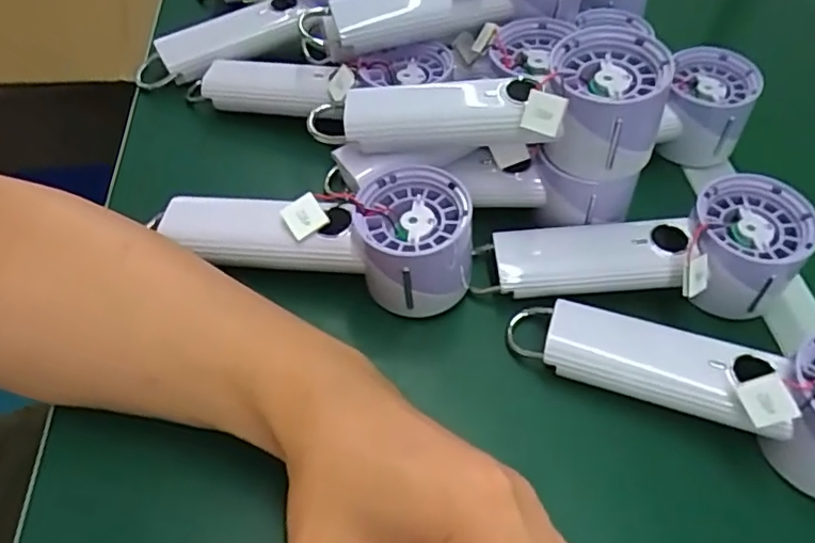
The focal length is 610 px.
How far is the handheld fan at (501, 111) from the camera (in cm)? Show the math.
Edges: (342, 111), (667, 99)
True size ≈ 18.2 cm
Size in the image = sqrt((667 - 342)^2 + (111 - 99)^2) = 325 px
Depth = focal length * true size / size in the image = 610 * 18.2 / 325 = 34.2 cm
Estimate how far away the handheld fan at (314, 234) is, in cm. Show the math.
Edges: (155, 230), (469, 192)
True size ≈ 17.7 cm
Size in the image = sqrt((469 - 155)^2 + (230 - 192)^2) = 316 px
Depth = focal length * true size / size in the image = 610 * 17.7 / 316 = 34.2 cm
